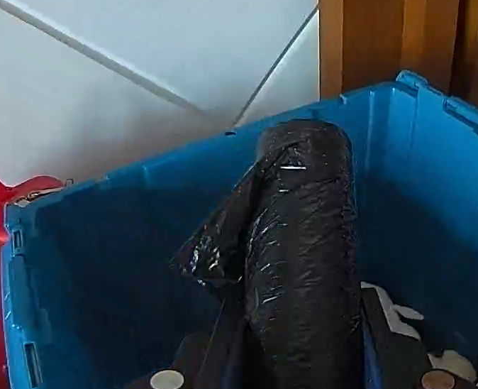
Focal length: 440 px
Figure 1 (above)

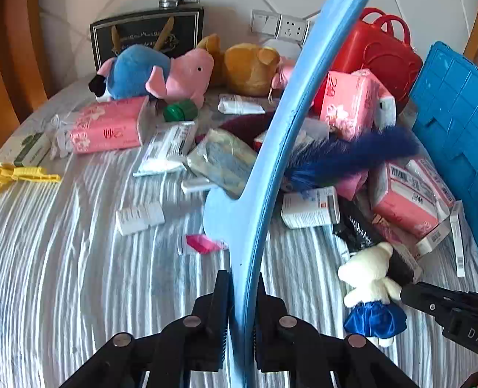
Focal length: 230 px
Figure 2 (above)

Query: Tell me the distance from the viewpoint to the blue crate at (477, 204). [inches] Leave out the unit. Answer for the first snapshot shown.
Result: 13.8
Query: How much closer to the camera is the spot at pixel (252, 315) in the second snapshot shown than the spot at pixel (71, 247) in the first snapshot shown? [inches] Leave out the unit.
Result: 10.2
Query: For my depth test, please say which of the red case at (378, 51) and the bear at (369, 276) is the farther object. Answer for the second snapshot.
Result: red case
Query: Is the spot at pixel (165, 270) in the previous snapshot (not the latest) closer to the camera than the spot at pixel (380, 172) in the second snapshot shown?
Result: no
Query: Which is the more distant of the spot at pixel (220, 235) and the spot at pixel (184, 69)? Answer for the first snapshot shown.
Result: spot at pixel (184, 69)
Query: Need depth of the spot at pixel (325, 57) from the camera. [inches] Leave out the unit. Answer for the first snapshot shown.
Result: 23.4
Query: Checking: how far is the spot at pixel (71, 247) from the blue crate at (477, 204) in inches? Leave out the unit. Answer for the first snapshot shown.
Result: 13.9
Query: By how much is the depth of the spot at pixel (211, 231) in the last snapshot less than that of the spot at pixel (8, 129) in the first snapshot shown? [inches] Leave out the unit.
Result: 11.6
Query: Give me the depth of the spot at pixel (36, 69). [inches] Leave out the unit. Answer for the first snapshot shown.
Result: 19.6
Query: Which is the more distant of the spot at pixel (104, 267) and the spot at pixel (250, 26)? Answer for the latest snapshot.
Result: spot at pixel (250, 26)
